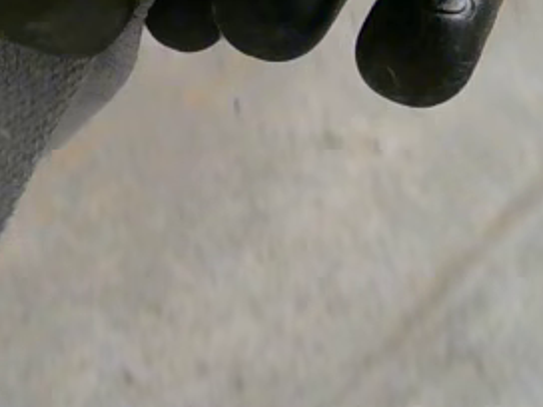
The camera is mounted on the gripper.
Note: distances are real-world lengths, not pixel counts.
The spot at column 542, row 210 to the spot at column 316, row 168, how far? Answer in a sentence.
Going straight from the spot at column 542, row 210 to the spot at column 316, row 168 covers 7.6 inches.
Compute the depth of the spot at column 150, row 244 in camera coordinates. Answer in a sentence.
The z-distance from the camera to the spot at column 150, row 244 is 28.0 inches.
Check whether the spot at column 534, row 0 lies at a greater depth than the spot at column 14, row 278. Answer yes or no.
yes
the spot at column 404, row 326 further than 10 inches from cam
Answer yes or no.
yes
